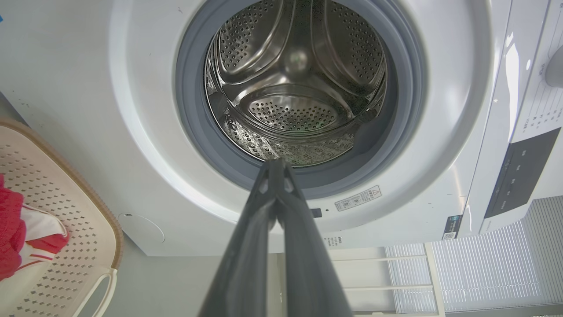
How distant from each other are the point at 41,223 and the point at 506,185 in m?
0.76

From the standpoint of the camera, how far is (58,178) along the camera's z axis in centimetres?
32.8

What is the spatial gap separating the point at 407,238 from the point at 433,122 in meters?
0.23

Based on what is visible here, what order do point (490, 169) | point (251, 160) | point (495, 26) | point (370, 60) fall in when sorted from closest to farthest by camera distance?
point (495, 26) < point (490, 169) < point (251, 160) < point (370, 60)

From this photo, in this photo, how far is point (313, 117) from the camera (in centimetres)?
75.5

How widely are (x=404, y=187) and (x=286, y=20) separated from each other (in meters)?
0.51

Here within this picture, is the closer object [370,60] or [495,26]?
[495,26]

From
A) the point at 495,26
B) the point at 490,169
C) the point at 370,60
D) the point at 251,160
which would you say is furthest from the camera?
the point at 370,60

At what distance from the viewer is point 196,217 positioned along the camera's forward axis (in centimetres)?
44.5

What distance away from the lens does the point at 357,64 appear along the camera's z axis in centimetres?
62.8

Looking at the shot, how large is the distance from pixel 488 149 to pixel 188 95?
1.452 feet

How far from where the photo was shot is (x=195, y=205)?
42.3 centimetres

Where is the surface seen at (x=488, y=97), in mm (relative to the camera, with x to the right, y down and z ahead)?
(262, -69, 263)

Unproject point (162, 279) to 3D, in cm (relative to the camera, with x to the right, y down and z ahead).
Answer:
(-34.5, 37.3, 63.4)

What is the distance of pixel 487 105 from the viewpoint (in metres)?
0.27

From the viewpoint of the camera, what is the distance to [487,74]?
0.25 m

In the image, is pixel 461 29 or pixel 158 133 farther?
pixel 158 133

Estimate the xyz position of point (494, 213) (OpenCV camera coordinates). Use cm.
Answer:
(37.7, 10.5, 36.6)

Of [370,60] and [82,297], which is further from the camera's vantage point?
[370,60]

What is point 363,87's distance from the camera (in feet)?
2.17

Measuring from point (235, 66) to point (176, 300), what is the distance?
0.75 meters

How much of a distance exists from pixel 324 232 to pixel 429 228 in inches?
7.45

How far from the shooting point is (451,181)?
0.33m
